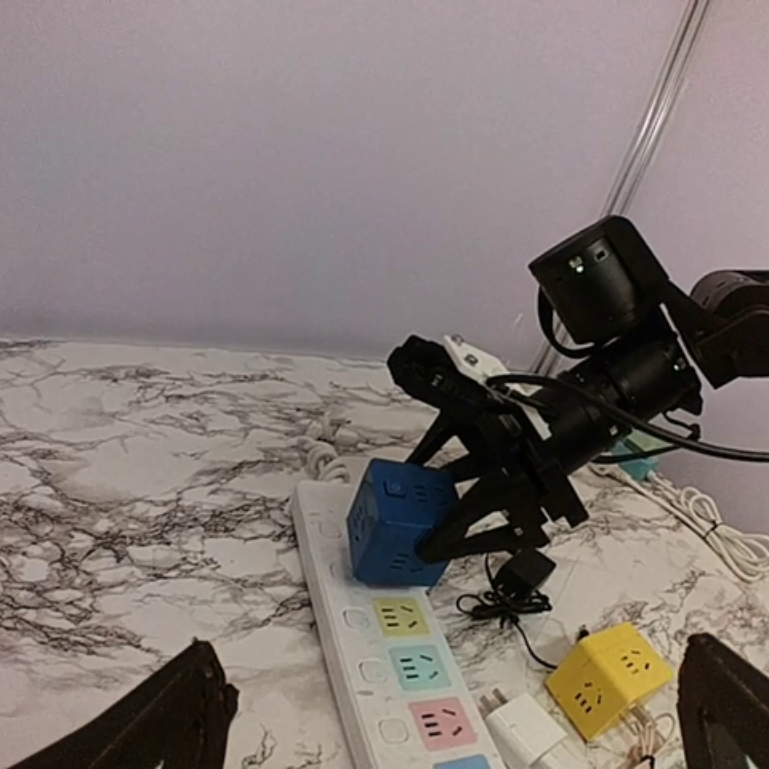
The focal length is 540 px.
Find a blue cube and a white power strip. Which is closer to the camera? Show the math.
Blue cube: at (402, 500), depth ≈ 32.8 cm
White power strip: at (407, 708), depth ≈ 27.8 cm
Comparison: 27.8 < 32.8
Closer: white power strip
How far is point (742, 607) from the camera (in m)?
0.538
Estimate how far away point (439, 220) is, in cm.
75.4
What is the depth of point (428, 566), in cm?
33.7
